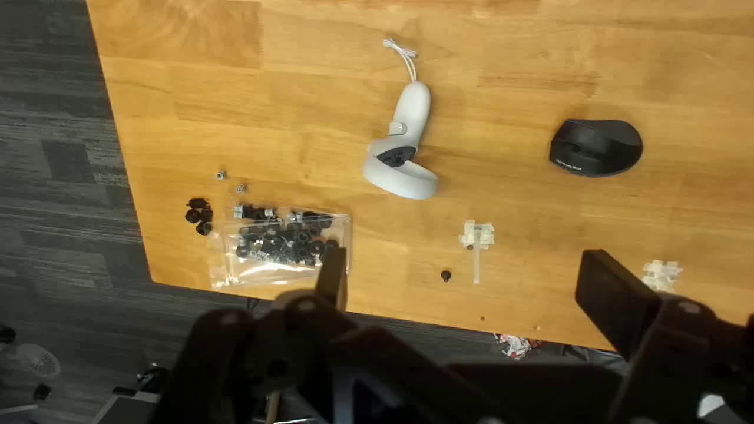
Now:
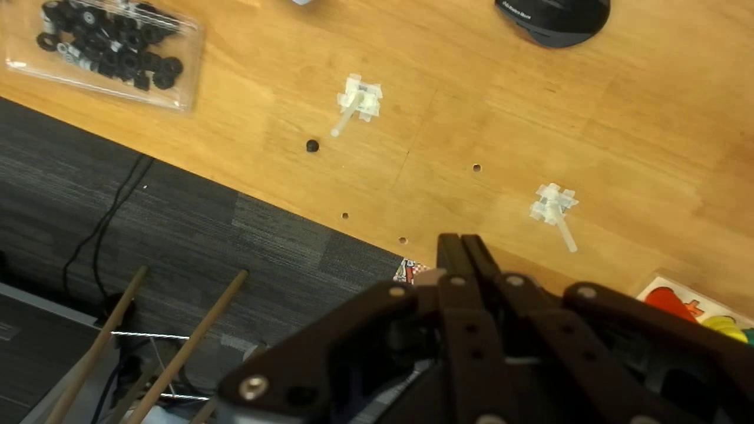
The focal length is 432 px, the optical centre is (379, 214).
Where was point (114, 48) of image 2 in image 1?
[289, 245]
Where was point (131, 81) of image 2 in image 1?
[302, 262]
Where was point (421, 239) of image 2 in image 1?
[551, 323]
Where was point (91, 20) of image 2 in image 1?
[273, 232]
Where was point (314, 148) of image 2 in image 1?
[448, 276]
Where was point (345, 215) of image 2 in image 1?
[482, 318]
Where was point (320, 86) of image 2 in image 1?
[443, 233]
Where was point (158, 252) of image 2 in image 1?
hidden
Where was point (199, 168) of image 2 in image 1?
[361, 308]
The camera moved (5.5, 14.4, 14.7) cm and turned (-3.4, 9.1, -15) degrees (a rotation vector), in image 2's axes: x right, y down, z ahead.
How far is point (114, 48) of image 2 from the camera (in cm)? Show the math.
In image 1: (289, 245)
Lens distortion: small
With the camera's turn undone = (289, 245) rotated by (3.4, -9.1, 15) degrees = (213, 186)
Shift in y = 186 − 48 = 138 px
Pixels from centre = 186 − 214 = -28 px
Depth = (focal length × move down − pixels from centre × move ahead) ÷ shift = (432 × 14.4 − (-28) × 14.7) ÷ 138 = (6220.8 − (-411.6)) ÷ 138 = 6632.4 ÷ 138 = 48.1 cm
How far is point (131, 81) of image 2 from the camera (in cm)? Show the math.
In image 1: (302, 262)
Lens distortion: small
With the camera's turn undone = (302, 262) rotated by (3.4, -9.1, 15) degrees = (223, 206)
Shift in y = 206 − 81 = 125 px
Pixels from centre = 206 − 214 = -8 px
Depth = (focal length × move down − pixels from centre × move ahead) ÷ shift = (432 × 14.4 − (-8) × 14.7) ÷ 125 = (6220.8 − (-117.6)) ÷ 125 = 6338.4 ÷ 125 = 50.7 cm
